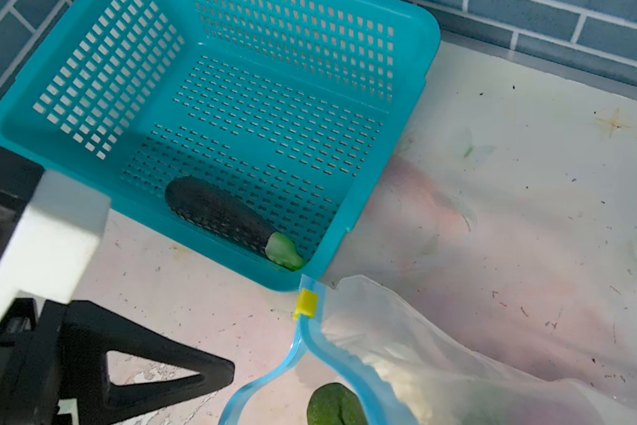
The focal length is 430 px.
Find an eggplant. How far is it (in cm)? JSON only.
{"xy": [220, 215], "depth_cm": 41.2}
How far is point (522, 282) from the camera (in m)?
0.404
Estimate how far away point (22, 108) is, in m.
0.401
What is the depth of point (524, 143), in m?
0.446
